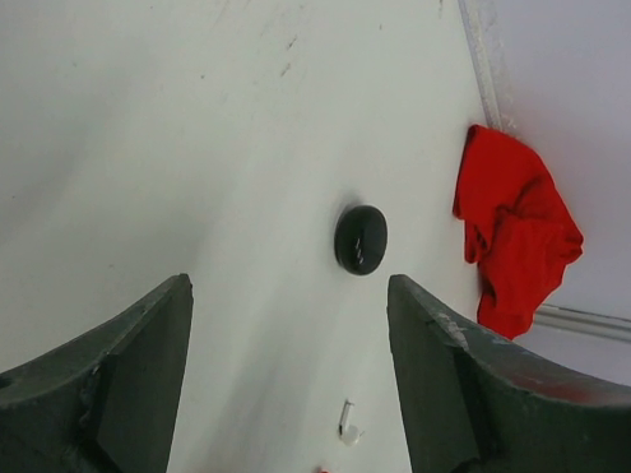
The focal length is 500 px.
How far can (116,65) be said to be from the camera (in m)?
0.185

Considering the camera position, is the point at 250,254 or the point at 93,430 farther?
the point at 250,254

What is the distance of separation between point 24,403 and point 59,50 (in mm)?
146

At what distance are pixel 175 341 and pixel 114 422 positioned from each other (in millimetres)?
45

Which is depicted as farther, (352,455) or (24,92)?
(352,455)

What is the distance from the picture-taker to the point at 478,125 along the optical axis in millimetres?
547

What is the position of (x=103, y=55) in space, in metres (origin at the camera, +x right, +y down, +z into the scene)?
(-0.080, -0.068, 0.181)

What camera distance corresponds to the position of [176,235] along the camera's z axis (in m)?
0.222

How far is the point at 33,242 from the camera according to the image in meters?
0.168

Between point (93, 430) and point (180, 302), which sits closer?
point (93, 430)

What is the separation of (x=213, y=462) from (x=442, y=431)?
0.199 metres

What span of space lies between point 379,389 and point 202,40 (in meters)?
0.323

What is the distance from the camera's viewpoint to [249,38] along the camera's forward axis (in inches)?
9.62

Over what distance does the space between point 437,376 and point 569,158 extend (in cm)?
60.4

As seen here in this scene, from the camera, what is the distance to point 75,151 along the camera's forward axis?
17.7 cm

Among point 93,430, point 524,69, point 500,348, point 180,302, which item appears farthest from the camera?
point 524,69

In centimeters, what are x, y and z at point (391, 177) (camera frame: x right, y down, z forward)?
(6.1, -4.7, 40.2)

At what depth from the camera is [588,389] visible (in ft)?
0.237

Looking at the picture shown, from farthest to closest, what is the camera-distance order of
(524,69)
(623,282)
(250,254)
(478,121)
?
(623,282) → (478,121) → (524,69) → (250,254)

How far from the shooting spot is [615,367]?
871 mm

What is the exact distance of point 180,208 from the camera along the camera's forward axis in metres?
0.222

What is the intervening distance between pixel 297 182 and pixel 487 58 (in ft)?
1.125

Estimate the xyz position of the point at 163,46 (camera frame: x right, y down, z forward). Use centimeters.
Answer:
(-6.4, -7.9, 20.3)
